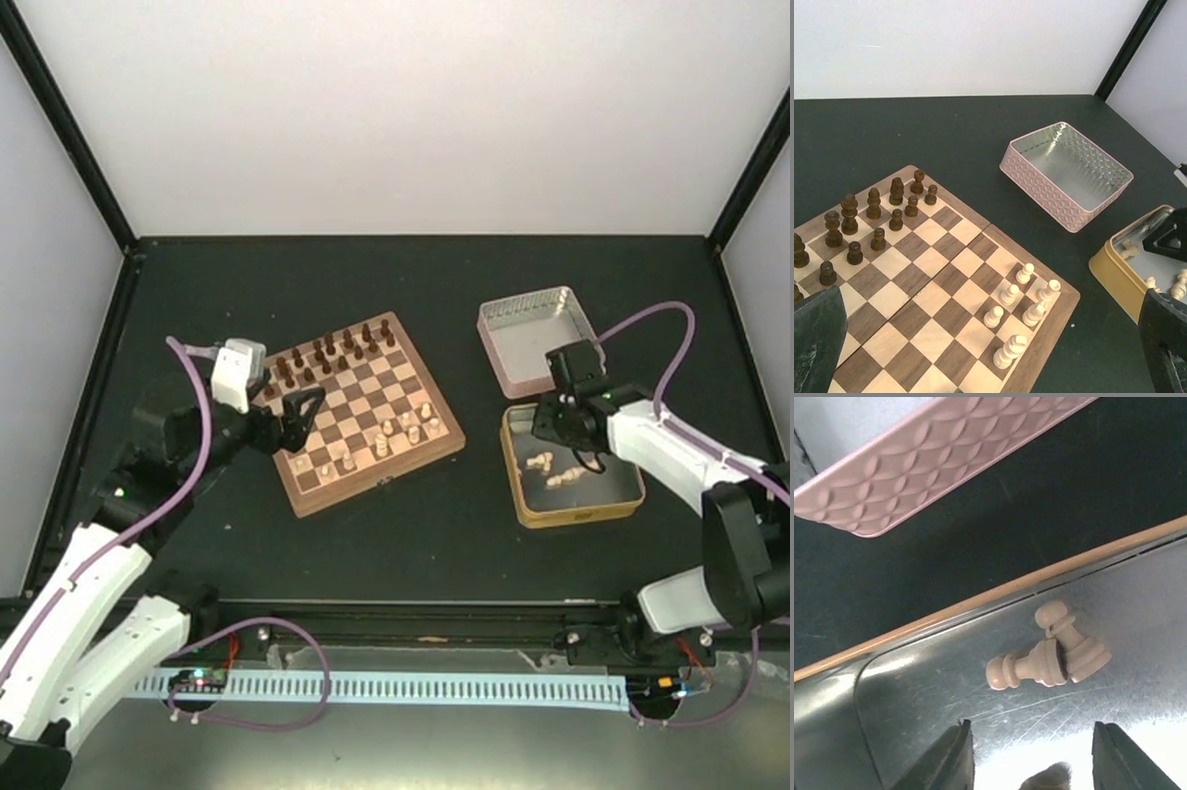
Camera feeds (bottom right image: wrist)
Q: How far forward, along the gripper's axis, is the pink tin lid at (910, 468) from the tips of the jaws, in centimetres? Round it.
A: 5 centimetres
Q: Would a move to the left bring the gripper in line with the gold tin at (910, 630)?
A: yes
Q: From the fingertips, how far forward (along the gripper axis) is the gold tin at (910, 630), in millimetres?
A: 9 millimetres
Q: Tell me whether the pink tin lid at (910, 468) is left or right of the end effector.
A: left
